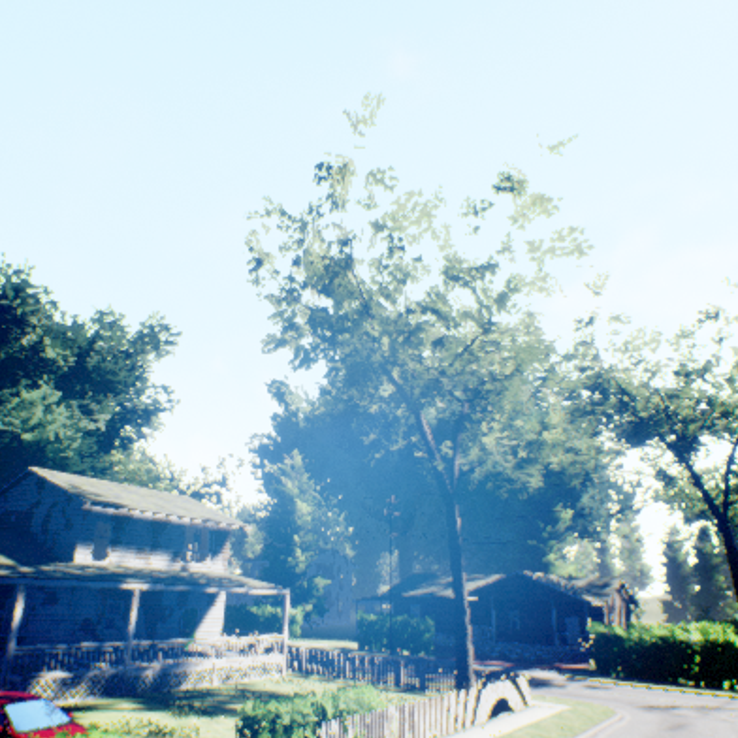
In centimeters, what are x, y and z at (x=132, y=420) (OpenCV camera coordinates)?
(-1998, 452, 4911)

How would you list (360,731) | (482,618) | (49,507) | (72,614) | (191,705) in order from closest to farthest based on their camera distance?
(360,731)
(191,705)
(72,614)
(49,507)
(482,618)

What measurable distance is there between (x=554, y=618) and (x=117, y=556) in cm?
3456

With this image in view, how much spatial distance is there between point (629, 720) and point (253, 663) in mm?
17153

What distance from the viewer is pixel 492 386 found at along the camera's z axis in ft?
101

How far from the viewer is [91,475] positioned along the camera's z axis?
148 feet

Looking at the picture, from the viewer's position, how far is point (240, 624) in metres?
55.5

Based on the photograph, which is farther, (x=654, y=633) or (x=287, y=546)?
(x=287, y=546)

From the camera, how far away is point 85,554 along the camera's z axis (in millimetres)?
28115

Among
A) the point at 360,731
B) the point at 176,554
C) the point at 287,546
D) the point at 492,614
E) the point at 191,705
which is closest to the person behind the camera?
the point at 360,731

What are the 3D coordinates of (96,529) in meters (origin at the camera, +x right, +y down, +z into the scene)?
(-13.82, 8.24, 29.14)

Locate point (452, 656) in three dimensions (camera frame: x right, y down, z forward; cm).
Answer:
(642, 2266, 4671)

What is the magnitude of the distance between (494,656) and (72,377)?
42734 millimetres

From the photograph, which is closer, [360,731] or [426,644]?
[360,731]

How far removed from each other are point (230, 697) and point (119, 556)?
32.2ft

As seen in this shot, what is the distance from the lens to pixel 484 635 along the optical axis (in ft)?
178

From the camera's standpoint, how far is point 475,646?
166 ft

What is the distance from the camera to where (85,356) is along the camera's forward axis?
172 ft

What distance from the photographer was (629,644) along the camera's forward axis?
38641mm

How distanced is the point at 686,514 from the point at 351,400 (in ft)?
132

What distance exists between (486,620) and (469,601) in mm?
2252

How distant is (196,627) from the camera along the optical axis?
32840 millimetres

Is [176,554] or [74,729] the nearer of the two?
[74,729]
